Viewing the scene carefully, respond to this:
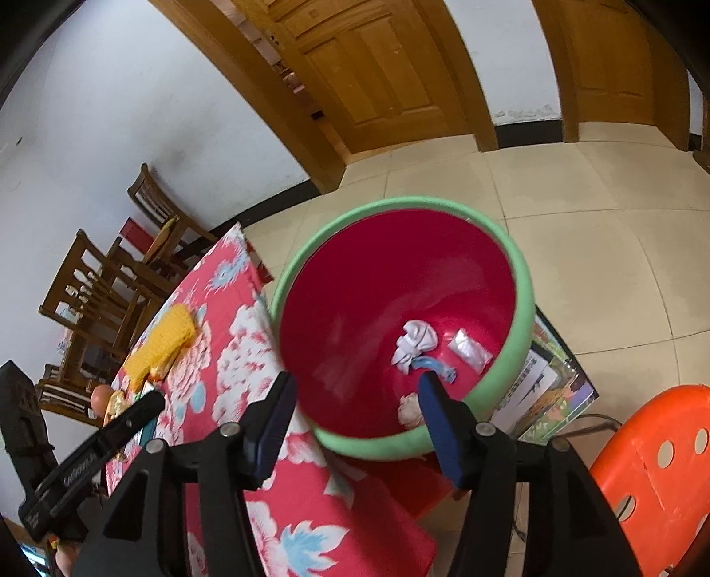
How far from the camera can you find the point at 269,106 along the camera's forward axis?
3.174 ft

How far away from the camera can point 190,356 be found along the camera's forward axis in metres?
0.295

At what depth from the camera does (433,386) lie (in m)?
0.100

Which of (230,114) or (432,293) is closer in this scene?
(432,293)

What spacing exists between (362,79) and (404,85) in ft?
0.738

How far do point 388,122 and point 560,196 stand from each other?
39.37 inches

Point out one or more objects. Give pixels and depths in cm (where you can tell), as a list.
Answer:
- clear wrapper (470, 351)
- orange plastic stool (656, 466)
- crumpled white tissue (415, 342): 41.2 cm

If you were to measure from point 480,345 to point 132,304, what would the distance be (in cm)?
139.1

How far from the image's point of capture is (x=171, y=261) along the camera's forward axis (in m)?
1.456

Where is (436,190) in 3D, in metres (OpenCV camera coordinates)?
(0.340, -0.498, 1.039)

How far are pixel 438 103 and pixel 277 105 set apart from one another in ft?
2.619

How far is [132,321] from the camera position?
1.013 metres

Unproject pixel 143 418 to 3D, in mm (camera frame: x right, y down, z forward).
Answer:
(-155, 80, 141)

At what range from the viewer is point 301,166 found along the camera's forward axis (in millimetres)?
1293

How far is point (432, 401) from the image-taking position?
96mm

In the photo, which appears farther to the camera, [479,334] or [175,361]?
[479,334]

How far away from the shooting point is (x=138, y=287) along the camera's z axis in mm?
1015

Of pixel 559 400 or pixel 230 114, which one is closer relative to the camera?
pixel 559 400
